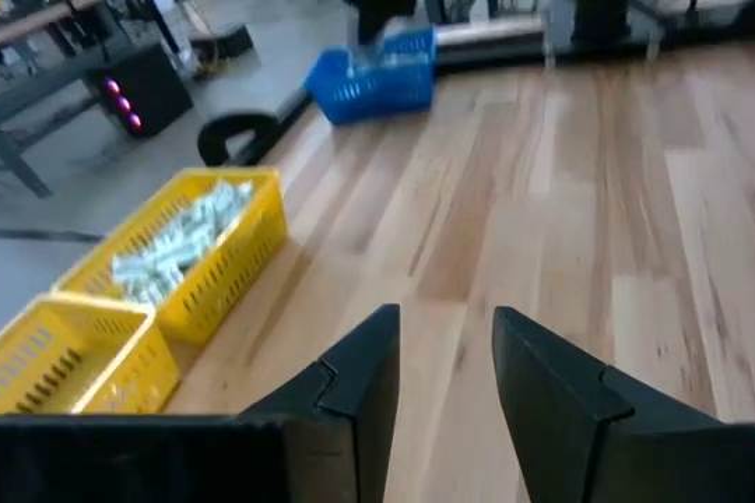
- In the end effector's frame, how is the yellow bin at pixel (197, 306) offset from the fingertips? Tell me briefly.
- You'd move 15.7 centimeters left, 8.4 centimeters down and 18.2 centimeters forward.
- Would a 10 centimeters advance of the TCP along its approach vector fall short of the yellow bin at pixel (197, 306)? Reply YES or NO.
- YES
